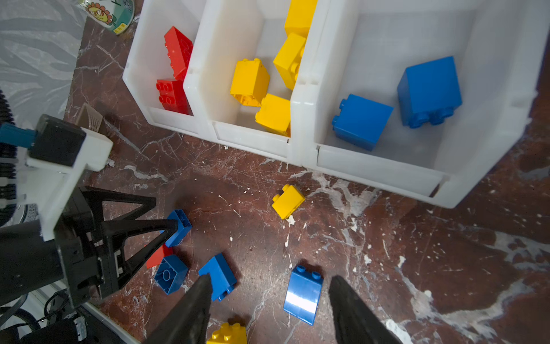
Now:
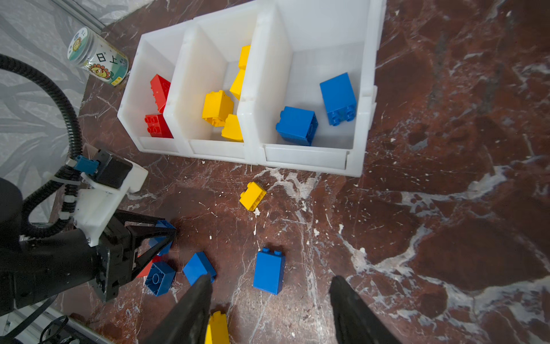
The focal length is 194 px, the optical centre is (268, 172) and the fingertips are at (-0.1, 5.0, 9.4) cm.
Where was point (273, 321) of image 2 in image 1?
out of view
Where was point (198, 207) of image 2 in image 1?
[217, 201]
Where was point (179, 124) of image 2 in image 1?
[202, 100]
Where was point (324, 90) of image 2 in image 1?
[411, 78]
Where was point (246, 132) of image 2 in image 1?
[297, 126]
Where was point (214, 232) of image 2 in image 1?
[236, 234]
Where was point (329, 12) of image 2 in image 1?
out of view
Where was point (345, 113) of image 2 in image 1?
[439, 117]
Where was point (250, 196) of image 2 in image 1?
[287, 203]
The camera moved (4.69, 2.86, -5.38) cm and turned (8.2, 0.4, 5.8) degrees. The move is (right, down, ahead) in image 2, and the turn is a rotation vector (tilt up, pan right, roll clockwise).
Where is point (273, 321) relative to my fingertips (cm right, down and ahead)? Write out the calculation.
Same point in image 1: out of view, so can't triangulate
Depth ~ 23.0 cm
Right of the camera ~ 0.7 cm
Down from the camera ~ 16.5 cm
From the fingertips = (right, down, depth) - fingertips = (0.7, 16.5, 23.0) - (-0.1, 5.0, 9.4) = (0.8, 11.5, 13.6) cm
Between the fingers? no
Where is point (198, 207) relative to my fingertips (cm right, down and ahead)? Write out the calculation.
Same point in image 1: (217, 201)
Lens distortion: small
Corrected for the turn = (217, 201) rotated by (-8.2, -0.4, -5.8) degrees = (219, 236)
Disparity in y = 236 - 207 = 29 px
Pixels from centre = 236 - 172 = 64 px
Depth = (focal length * move down - pixels from centre * move ahead) / disparity = (194 * 2.86 - 64 * (-5.38)) / 29 = (554.84 - (-344.32)) / 29 = 899.16 / 29 = 31.0 cm
Right of the camera ~ -11.2 cm
Down from the camera ~ 5.2 cm
From the fingertips = (right, down, depth) - fingertips = (-11.2, 5.2, 31.0) - (-0.1, 5.0, 9.4) = (-11.1, 0.2, 21.6) cm
Between the fingers? no
